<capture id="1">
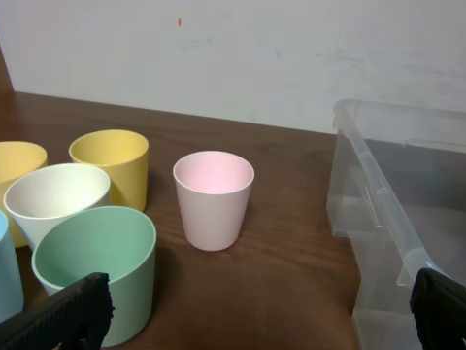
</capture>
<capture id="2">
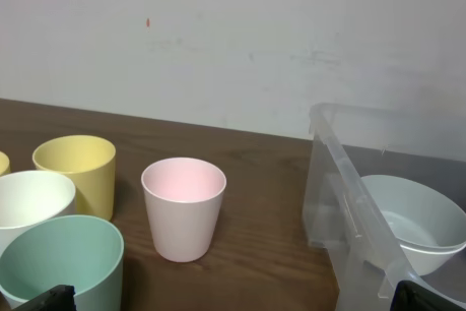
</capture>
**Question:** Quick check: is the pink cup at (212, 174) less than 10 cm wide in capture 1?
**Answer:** yes

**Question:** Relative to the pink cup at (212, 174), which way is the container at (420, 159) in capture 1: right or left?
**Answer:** right

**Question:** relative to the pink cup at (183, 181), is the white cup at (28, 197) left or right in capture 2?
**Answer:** left

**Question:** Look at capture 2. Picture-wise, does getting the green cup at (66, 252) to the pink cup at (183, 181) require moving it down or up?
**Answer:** up

